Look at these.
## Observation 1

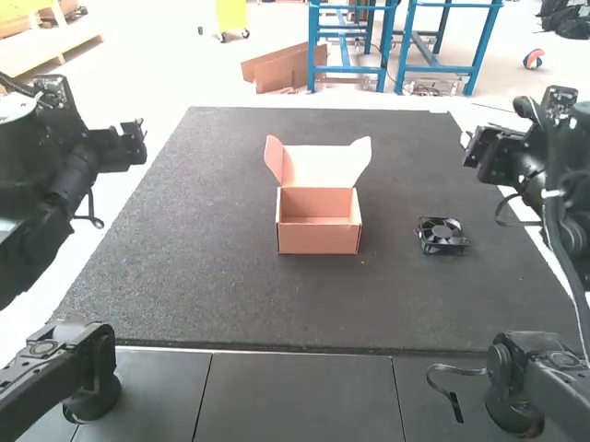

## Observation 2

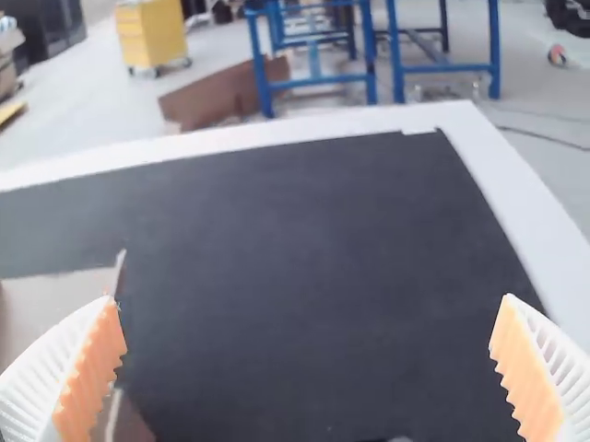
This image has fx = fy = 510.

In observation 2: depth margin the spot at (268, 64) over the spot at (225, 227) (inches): 104.9
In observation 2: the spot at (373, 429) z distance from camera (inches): 16.6
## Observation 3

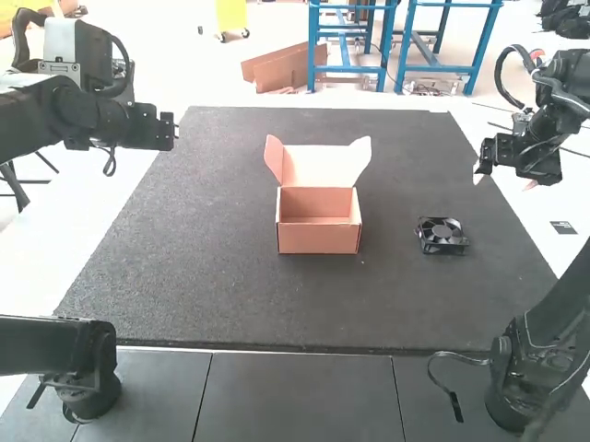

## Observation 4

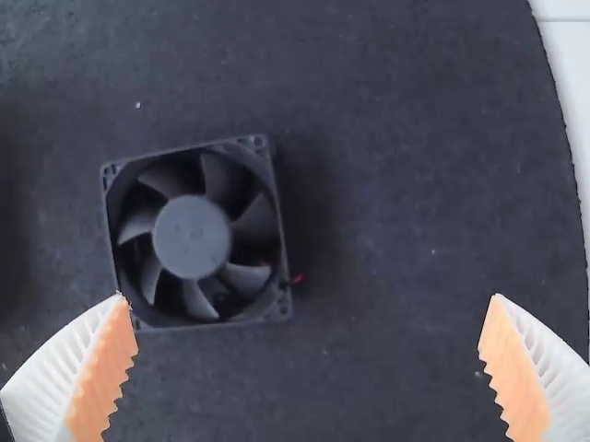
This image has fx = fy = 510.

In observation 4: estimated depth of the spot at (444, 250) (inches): 10.7
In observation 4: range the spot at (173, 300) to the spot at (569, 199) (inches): 9.3
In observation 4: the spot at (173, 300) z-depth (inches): 10.6
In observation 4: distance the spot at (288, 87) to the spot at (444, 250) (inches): 4.9
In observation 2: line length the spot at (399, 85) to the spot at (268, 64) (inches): 36.4
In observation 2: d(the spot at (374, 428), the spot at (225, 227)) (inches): 16.0
